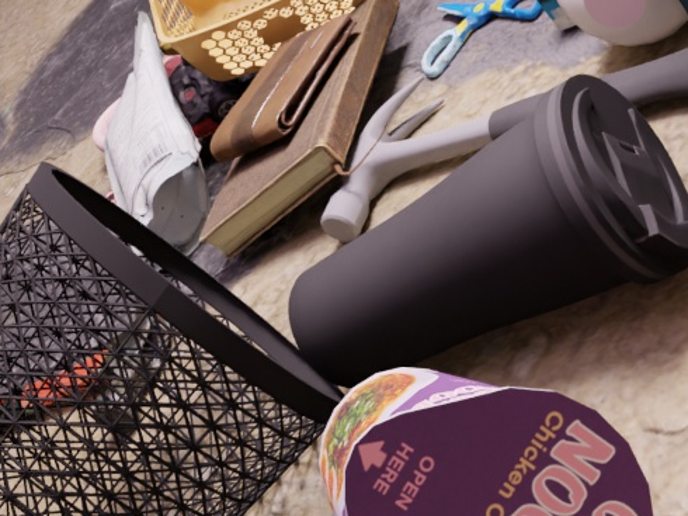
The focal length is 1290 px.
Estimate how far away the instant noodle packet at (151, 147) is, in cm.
113.0
